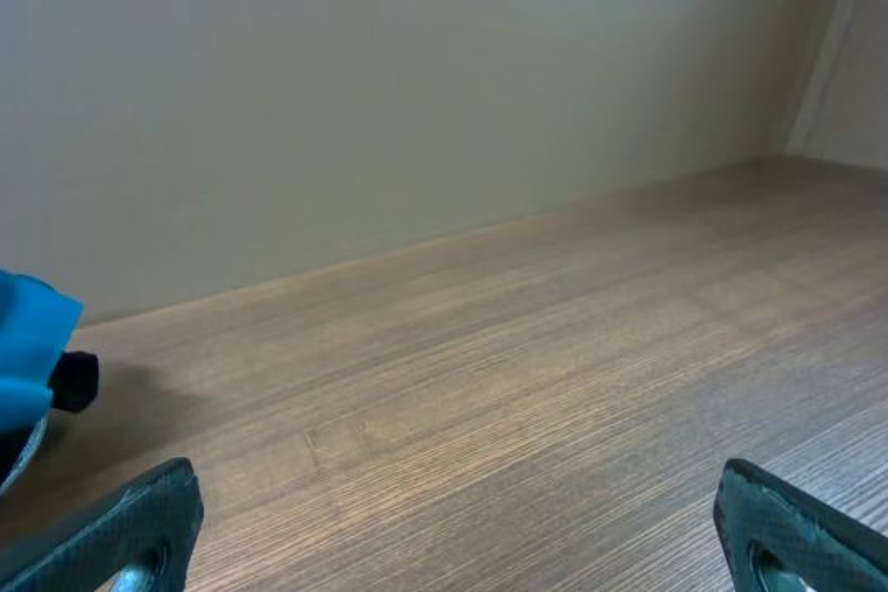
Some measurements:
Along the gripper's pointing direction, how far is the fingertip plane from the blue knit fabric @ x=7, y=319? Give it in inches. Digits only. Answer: 7.9
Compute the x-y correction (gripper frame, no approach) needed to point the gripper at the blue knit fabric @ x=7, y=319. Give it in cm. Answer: 26.7 left; 7.6 down
